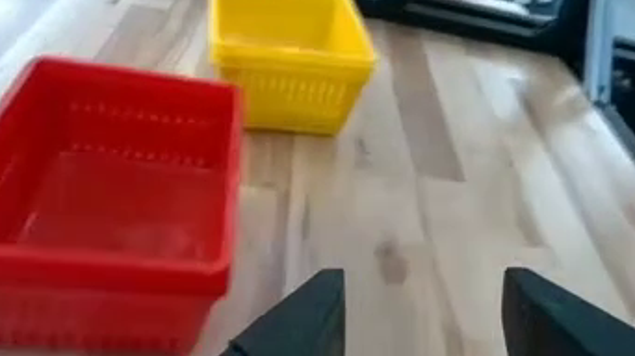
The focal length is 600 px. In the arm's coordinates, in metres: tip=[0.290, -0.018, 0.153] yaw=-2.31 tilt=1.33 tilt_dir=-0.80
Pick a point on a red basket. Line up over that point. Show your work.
Red basket: at (73, 232)
Going straight down, the gripper lands: below the image
Error right in the image ≈ -0.138 m
Error up in the image ≈ 0.171 m
Image right, in the arm's axes = (cos(yaw), sin(yaw)) = (cos(-2.31), sin(-2.31)) = (-0.674, -0.739)
Image up, in the arm's axes = (-sin(yaw), cos(yaw)) = (0.739, -0.674)
Move = error right × image right + error up × image up = -0.138 × (-0.674, -0.739) + 0.171 × (0.739, -0.674) = (0.219, -0.013) m
Target = tip + move = (0.290, -0.018) + (0.219, -0.013) = (0.509, -0.031) m
Distance to move = √(0.219² + (-0.013)²) = 0.219 m
Lined up before moving (within 0.02 m)? 0.219 ≥ 0.02, so no
